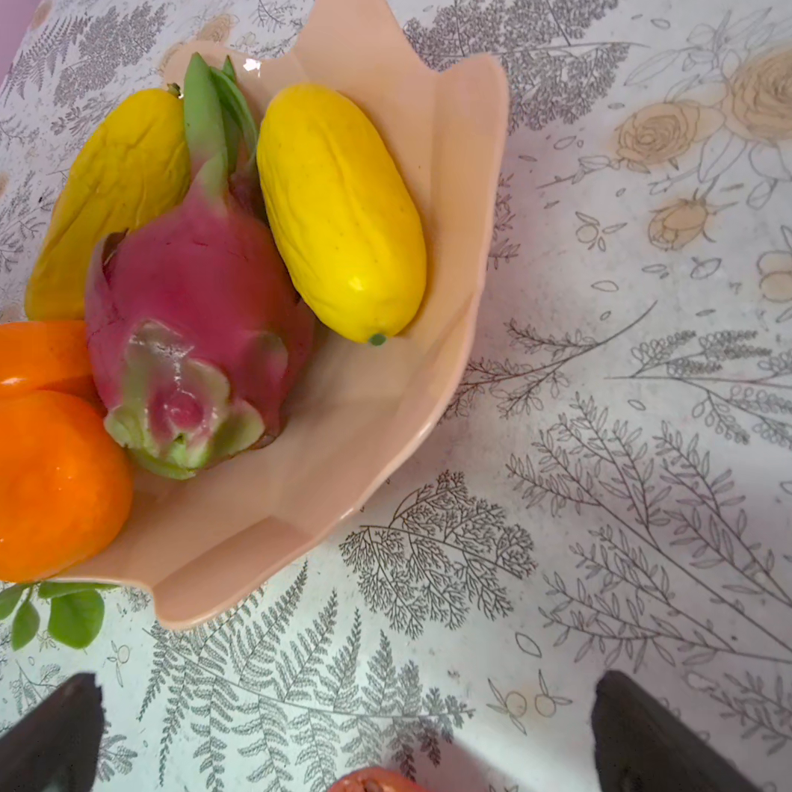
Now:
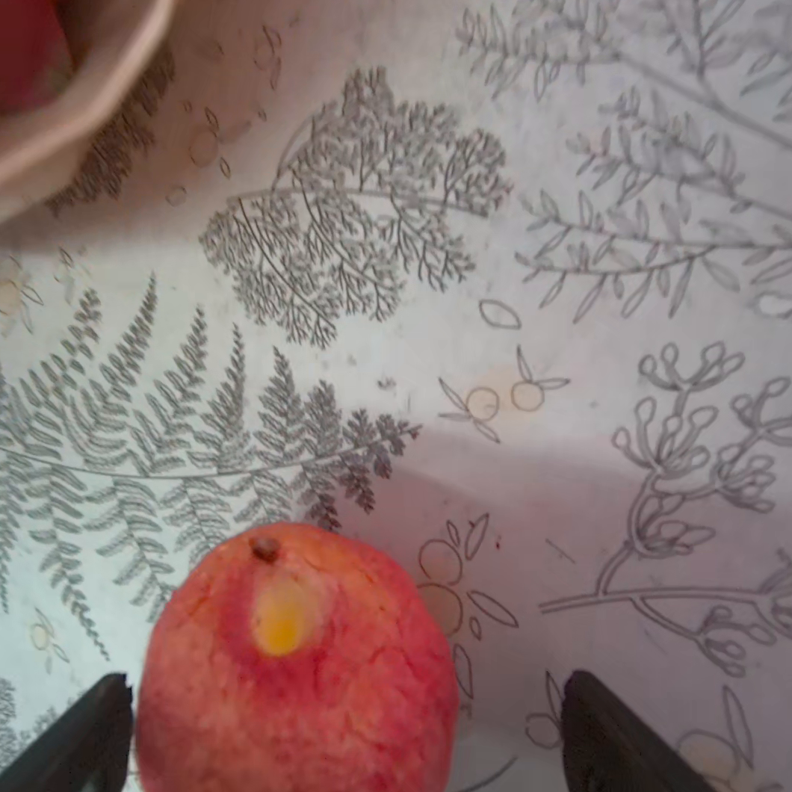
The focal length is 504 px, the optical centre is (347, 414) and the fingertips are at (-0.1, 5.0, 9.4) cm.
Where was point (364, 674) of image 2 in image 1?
out of view
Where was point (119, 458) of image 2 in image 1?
[265, 683]
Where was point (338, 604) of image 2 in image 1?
out of view
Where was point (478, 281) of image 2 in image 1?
[515, 619]
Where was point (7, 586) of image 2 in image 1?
[166, 763]
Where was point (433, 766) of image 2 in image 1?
out of view
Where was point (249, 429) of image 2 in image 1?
[358, 683]
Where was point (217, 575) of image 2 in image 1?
out of view
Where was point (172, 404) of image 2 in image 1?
[307, 653]
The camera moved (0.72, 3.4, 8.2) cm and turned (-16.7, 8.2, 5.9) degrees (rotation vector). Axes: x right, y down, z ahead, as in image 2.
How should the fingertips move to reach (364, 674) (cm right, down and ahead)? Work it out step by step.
Same point in image 1: out of view, so can't triangulate
Estimated depth ≈ 7.8 cm
Right of the camera ≈ 0.3 cm
Down from the camera ≈ 3.8 cm
From the fingertips = (right, down, depth) - fingertips = (0.3, 3.8, 7.8) - (-0.1, 5.0, 9.4) = (0.4, -1.2, -1.6) cm
If I closed now, would that point be between the fingertips? no
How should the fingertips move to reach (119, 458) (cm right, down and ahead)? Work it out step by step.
Same point in image 1: (265, 683)
Lens distortion: small
Corrected for the turn = (265, 683) rotated by (16.7, -8.2, -5.9) degrees = (220, 530)
Disparity in x = 220 - 119 = 101 px
Pixels from centre = 220 - 347 = -127 px
Depth = (focal length · move right - pixels from centre · move ahead) / disparity = (504 · 0.72 - (-127) · 8.2) / 101 = (362.88 - (-1041.4)) / 101 = 1404.28 / 101 = 13.9 cm
Right of the camera = (x - centre x) · depth / focal length = (119 - 347) · 13.9 / 504 = -6.3 cm
Down from the camera = (y - centre y) · depth / focal length = (458 - 414) · 13.9 / 504 = 1.2 cm
From the fingertips = (right, down, depth) - fingertips = (-6.3, 1.2, 13.9) - (-0.1, 5.0, 9.4) = (-6.2, -3.8, 4.5) cm
If I closed now, would that point be between the fingertips? no
